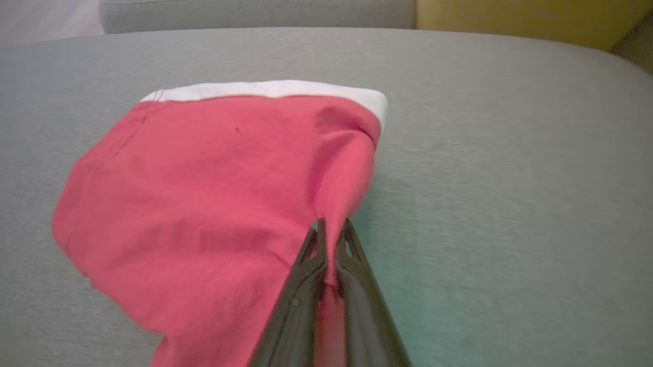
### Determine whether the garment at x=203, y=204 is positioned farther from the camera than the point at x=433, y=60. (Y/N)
N

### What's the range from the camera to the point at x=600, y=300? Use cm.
16.2 centimetres.

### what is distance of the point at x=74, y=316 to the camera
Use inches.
The point at x=74, y=316 sits about 7.1 inches away.

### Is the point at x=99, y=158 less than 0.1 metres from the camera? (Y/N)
N

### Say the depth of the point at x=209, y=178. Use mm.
It's 172 millimetres away.

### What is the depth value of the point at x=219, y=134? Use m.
I'd say 0.186 metres.

